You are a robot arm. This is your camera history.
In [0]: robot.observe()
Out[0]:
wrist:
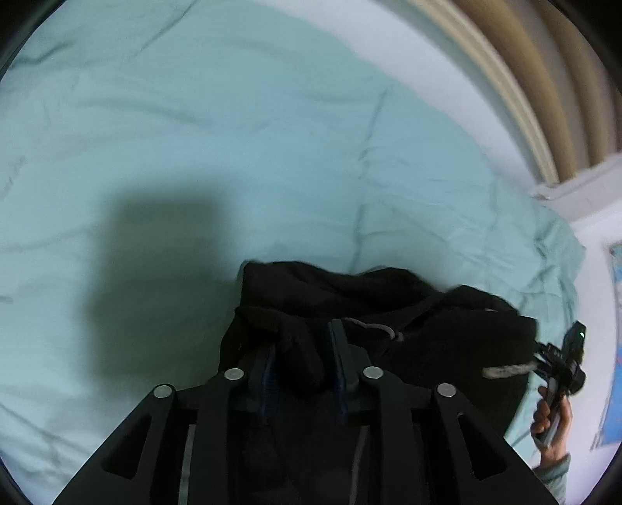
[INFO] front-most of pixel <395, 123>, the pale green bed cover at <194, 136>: the pale green bed cover at <194, 136>
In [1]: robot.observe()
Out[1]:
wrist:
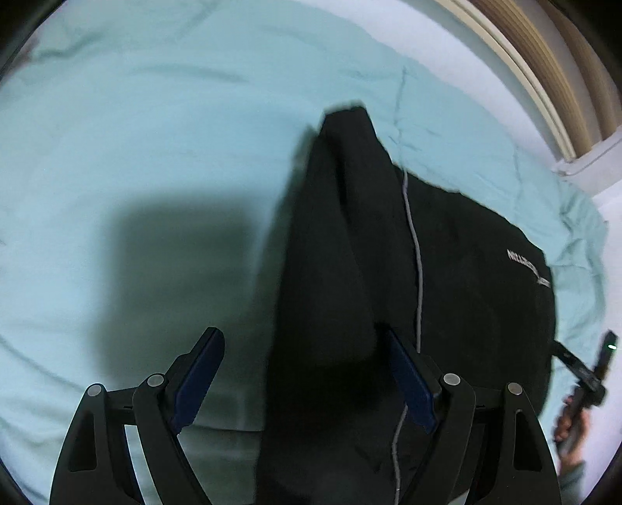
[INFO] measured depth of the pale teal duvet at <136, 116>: 11.4 cm
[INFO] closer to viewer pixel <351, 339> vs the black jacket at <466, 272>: pixel <351, 339>
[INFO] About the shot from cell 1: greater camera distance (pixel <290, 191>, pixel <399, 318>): pixel <290, 191>
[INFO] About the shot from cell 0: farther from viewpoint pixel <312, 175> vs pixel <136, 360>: pixel <312, 175>
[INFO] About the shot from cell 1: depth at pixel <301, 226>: 12.9 cm
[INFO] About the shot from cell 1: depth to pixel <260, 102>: 16.3 cm
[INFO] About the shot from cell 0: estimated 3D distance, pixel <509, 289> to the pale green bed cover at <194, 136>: 65.6 cm
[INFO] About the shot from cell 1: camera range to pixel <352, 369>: 10.6 cm
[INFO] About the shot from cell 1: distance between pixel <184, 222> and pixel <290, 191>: 7.0 cm
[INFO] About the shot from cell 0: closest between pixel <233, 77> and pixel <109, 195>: pixel <109, 195>
